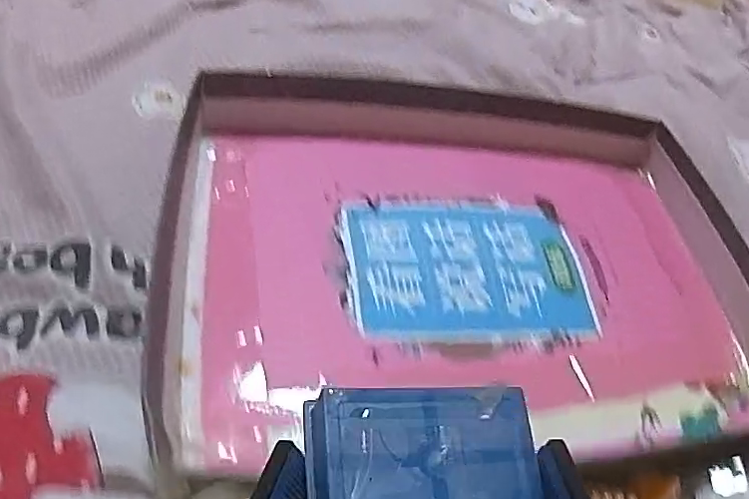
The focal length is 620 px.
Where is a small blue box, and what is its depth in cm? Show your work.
Location: (436, 469)
Edges: (307, 475), (536, 464)
Size in pixels = sqrt((536 - 307)^2 + (475 - 464)^2) = 229 px
Real size ≈ 4.0 cm
Depth = focal length * real size / size in pixels = 620 * 4.0 / 229 = 10.8 cm
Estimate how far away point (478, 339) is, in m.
0.281
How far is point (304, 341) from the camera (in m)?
0.258
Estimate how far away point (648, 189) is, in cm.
39.6
